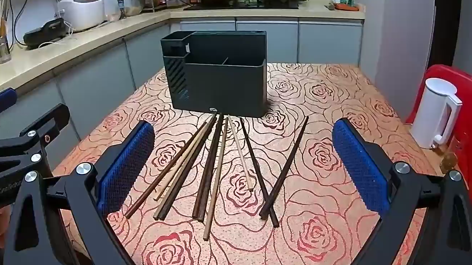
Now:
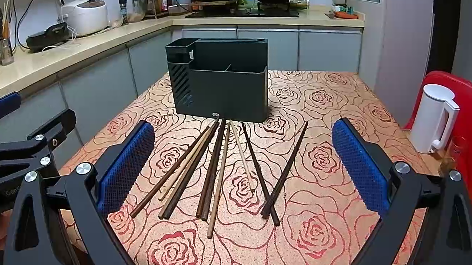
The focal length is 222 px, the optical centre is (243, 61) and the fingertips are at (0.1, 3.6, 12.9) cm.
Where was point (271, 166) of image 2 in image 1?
[270, 164]
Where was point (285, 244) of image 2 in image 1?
[284, 246]
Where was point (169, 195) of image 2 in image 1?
[165, 195]
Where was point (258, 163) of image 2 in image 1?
[256, 160]
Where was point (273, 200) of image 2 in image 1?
[272, 200]
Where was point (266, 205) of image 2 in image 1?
[265, 205]
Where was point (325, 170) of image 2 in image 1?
[326, 167]
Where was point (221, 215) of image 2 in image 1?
[218, 216]
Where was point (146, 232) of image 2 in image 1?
[141, 233]
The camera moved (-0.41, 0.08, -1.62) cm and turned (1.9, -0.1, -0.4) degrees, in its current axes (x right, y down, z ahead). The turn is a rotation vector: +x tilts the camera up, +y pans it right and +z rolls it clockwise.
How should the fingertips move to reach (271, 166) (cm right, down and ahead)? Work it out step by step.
In image 1: (270, 164)
Lens distortion: too large to triangulate
Depth by eye: about 32.7 cm
Right of the camera: about 4.6 cm
Down from the camera: about 17.1 cm
Offset = (right, down, depth) - fingertips = (4.6, 17.1, 32.7) - (0.1, 3.6, 12.9) = (4.5, 13.5, 19.8) cm
If I closed now, would that point be between the fingertips? no
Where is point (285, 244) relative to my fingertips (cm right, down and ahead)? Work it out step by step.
In image 1: (284, 246)
Lens distortion: too large to triangulate
Depth by eye: about 19.0 cm
Right of the camera: about 4.9 cm
Down from the camera: about 21.6 cm
Offset = (right, down, depth) - fingertips = (4.9, 21.6, 19.0) - (0.1, 3.6, 12.9) = (4.8, 18.0, 6.1) cm
If I closed now, would that point be between the fingertips? no
